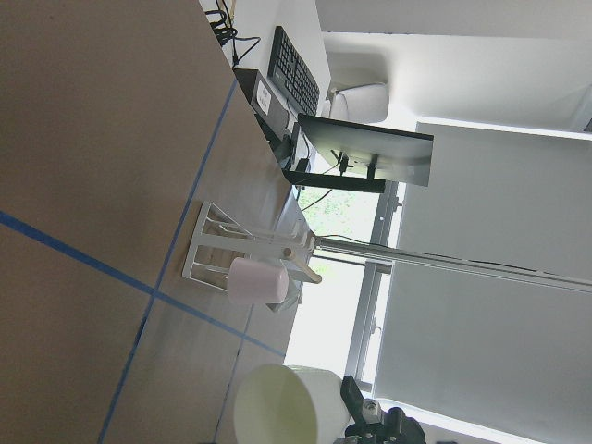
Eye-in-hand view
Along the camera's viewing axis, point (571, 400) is 7.3 feet out.
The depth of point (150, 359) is 2.1 feet.
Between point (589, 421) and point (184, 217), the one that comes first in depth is point (184, 217).
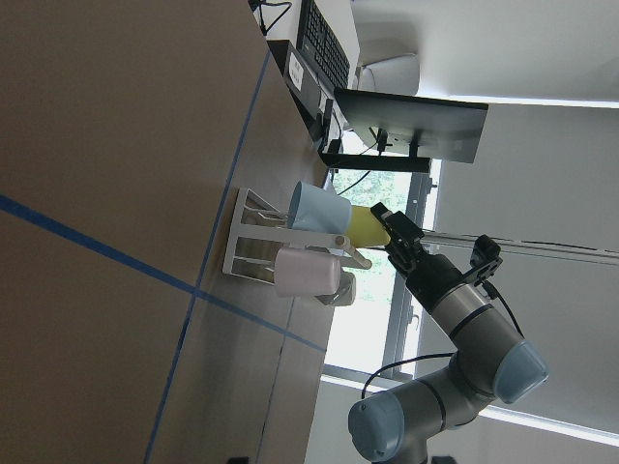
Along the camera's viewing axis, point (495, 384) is 1.8 feet out.
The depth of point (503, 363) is 1.8 feet.
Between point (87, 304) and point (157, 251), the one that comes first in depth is point (87, 304).
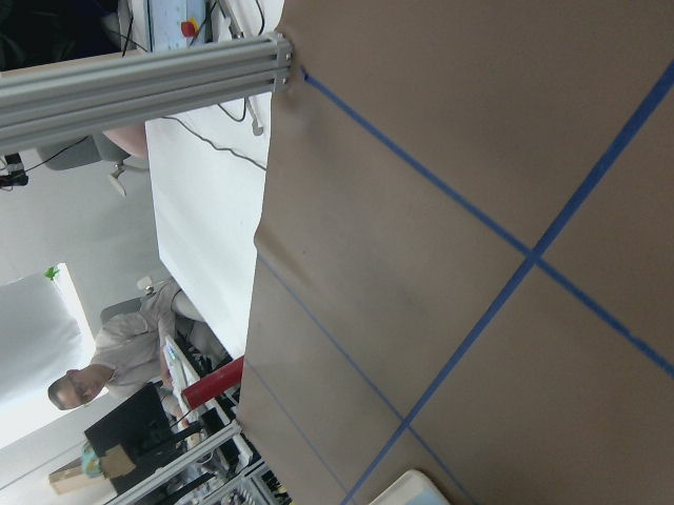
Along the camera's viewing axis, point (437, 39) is 1.4 feet out.
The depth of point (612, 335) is 1.4 feet.
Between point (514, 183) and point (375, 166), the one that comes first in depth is point (514, 183).
